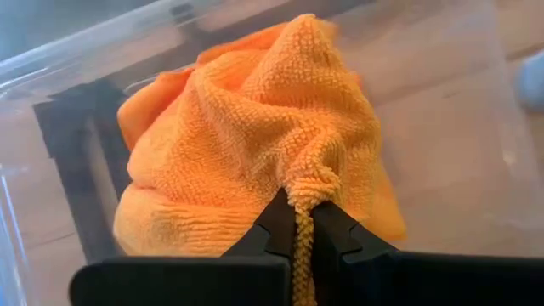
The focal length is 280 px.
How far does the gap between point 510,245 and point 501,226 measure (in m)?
0.018

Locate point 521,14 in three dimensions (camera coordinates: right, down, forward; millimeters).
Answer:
(213, -122, 236)

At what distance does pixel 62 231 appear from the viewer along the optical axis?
302 millimetres

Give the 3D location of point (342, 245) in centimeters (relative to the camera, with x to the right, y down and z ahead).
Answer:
(1.6, 2.1, 6.3)

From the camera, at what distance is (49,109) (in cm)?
30.0

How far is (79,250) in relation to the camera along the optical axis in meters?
0.300

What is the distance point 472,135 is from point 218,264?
0.281 meters

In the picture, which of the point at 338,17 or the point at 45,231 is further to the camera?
the point at 45,231

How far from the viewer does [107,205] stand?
296 millimetres

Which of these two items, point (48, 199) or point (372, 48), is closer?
point (372, 48)

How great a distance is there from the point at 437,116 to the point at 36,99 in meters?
0.416

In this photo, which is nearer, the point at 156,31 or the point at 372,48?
the point at 372,48

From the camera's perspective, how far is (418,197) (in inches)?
9.94

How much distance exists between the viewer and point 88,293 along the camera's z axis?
3.5 cm

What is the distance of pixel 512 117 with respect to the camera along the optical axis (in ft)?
0.786

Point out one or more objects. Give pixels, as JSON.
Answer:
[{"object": "orange microfiber towel", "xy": [254, 153]}, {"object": "cloth", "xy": [301, 254]}]

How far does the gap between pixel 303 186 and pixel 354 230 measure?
0.99 inches

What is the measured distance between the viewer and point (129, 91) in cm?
28.9
